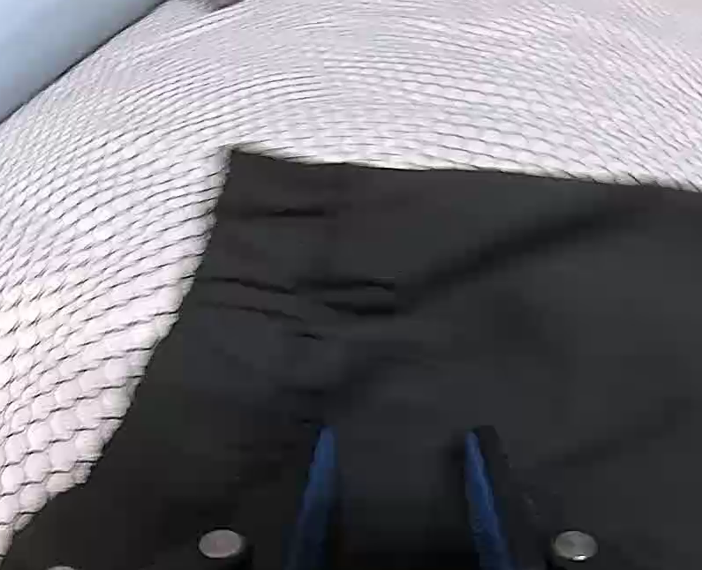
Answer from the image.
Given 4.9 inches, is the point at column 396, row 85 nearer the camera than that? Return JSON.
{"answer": false}
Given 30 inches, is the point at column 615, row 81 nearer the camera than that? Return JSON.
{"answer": true}
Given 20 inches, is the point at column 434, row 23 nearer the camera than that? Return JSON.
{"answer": true}
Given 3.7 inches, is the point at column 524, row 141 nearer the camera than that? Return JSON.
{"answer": false}
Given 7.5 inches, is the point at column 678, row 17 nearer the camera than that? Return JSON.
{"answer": false}
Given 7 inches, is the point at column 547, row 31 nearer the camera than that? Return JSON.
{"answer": false}
